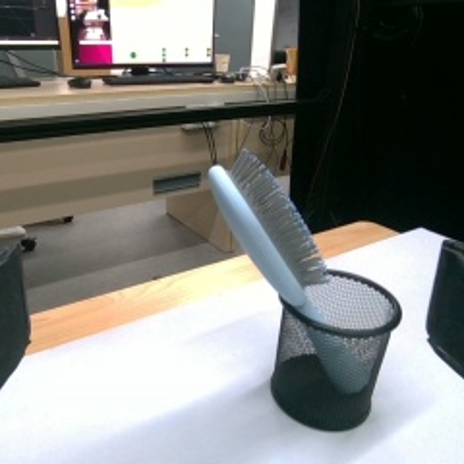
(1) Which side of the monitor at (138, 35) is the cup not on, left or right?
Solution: left
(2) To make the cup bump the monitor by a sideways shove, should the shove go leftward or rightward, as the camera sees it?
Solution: leftward
